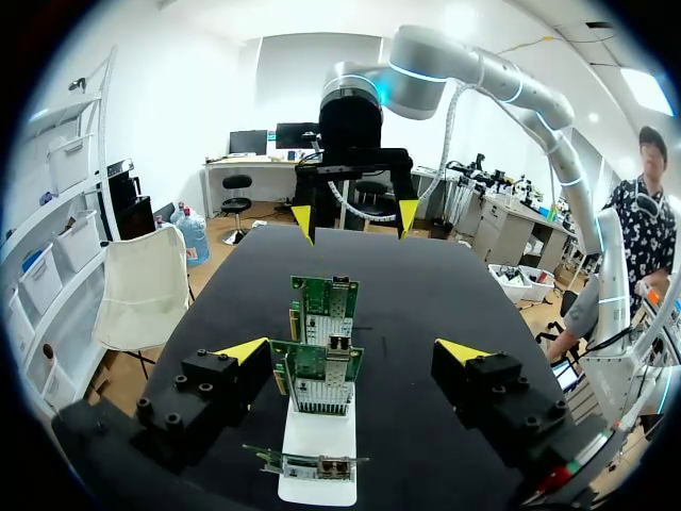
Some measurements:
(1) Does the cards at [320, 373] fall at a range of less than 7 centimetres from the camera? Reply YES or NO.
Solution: NO.
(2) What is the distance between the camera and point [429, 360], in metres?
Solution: 0.302
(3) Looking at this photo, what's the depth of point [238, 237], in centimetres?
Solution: 209.1
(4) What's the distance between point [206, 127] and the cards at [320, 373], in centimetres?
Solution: 302.6
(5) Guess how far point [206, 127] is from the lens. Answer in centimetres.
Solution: 195.0
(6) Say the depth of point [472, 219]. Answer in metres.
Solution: 2.231
